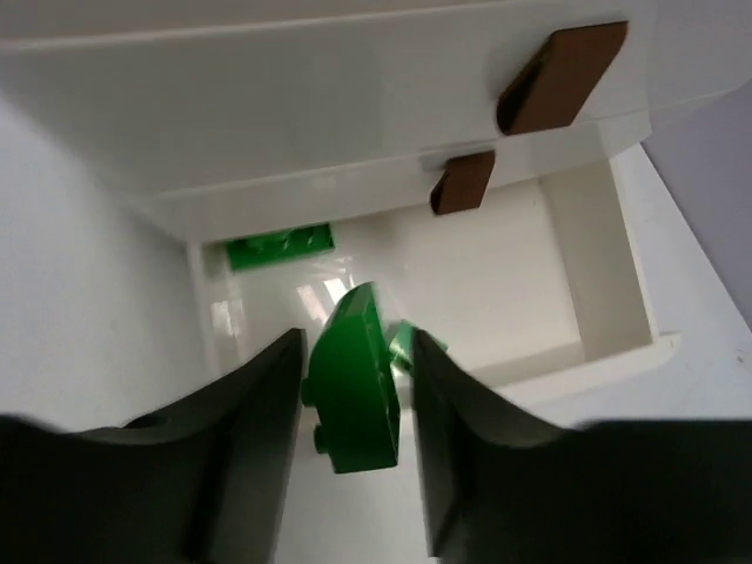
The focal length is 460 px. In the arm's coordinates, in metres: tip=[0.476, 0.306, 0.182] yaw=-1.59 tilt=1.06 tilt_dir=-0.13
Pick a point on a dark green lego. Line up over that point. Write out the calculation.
Dark green lego: at (360, 400)
Going straight down, the gripper lands at: (356, 340)
Offset right in the picture ~ -0.001 m
Offset up in the picture ~ -0.018 m
Picture right, in the arm's axes = (cos(yaw), sin(yaw)) = (cos(-1.59), sin(-1.59)) = (-0.019, -1.000)
Picture up, in the arm's axes = (-sin(yaw), cos(yaw)) = (1.000, -0.019)
Move = offset right * picture right + offset up * picture up = -0.001 * (-0.019, -1.000) + (-0.018) * (1.000, -0.019) = (-0.018, 0.001) m
New position = tip + move = (0.476, 0.306) + (-0.018, 0.001) = (0.458, 0.307) m
Distance to move = sqrt((-0.018)**2 + 0.001**2) = 0.018 m
Lined up before the move (within 0.02 m)? 0.018 < 0.02, so yes
